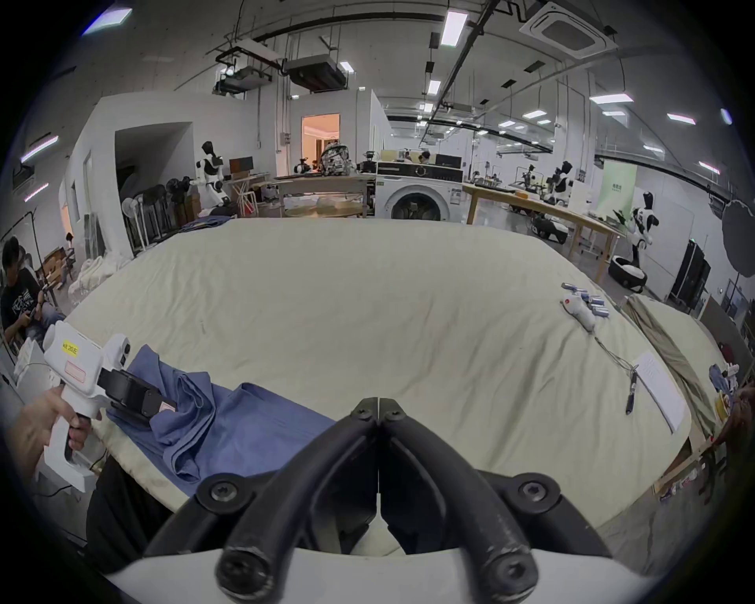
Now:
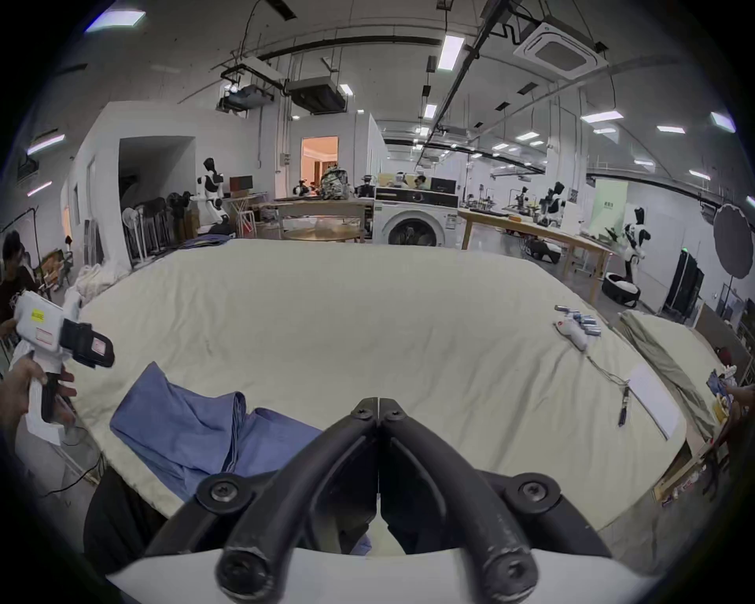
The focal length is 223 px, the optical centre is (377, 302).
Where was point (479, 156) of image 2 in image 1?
[485, 133]
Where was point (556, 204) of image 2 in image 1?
[563, 183]
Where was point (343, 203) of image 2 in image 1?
[344, 178]
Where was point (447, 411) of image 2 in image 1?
[447, 390]
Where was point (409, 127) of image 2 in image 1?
[413, 104]
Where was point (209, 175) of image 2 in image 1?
[208, 158]
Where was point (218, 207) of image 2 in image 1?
[219, 189]
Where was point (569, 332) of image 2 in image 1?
[576, 311]
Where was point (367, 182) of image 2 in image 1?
[369, 158]
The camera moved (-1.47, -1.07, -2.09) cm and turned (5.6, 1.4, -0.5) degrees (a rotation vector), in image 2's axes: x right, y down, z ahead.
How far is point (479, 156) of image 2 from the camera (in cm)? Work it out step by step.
Match in image 1: (485, 133)
Lens distortion: too large to triangulate
Depth by eye ≈ 623.0 cm
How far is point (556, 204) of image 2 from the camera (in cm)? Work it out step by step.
Match in image 1: (563, 183)
Lens distortion: too large to triangulate
Depth by eye ≈ 291.6 cm
